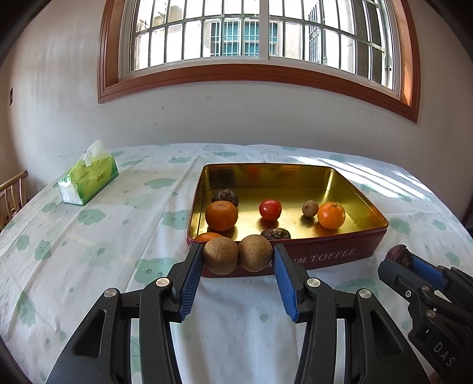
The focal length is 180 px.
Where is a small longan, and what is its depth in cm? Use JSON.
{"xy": [309, 208], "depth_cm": 24.6}
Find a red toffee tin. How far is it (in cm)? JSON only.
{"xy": [340, 254], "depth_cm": 17.0}
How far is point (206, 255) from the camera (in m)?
0.110
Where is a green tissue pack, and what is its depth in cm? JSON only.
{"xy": [88, 181], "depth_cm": 26.9}
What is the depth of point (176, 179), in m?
0.355
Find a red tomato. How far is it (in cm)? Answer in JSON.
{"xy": [270, 209], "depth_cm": 23.9}
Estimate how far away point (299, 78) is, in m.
0.516
